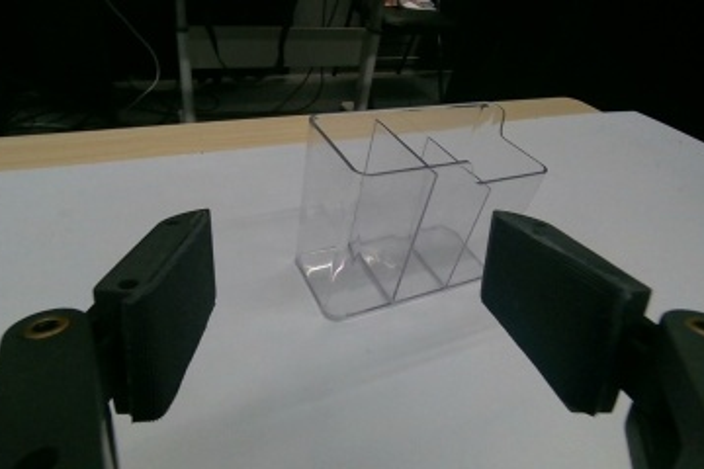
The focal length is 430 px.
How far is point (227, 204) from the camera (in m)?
0.324
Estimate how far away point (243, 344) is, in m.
0.232
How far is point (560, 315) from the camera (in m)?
0.080
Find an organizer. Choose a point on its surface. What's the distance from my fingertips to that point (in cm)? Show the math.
Where the fingertips would meet: pixel (360, 242), depth ≈ 11.2 cm
Organizer: pixel (413, 170), depth ≈ 20.2 cm
Ahead = object depth - fingertip depth = 20.2 - 11.2 = 9.0 cm
Right of the fingertips ≈ 3.3 cm
Down from the fingertips ≈ -3.2 cm
Total distance = √(ahead² + right² + down²) = √(9.0² + 3.3² + (-3.2)²) = 10.1 cm
